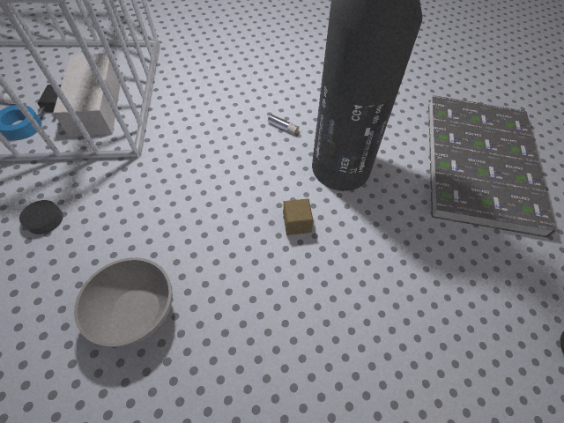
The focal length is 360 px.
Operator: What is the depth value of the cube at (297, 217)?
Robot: 0.441 m
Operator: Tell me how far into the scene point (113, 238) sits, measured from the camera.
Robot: 0.463 m
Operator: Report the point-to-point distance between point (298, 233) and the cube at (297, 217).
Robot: 0.032 m
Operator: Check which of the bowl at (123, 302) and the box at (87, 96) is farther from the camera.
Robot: the box
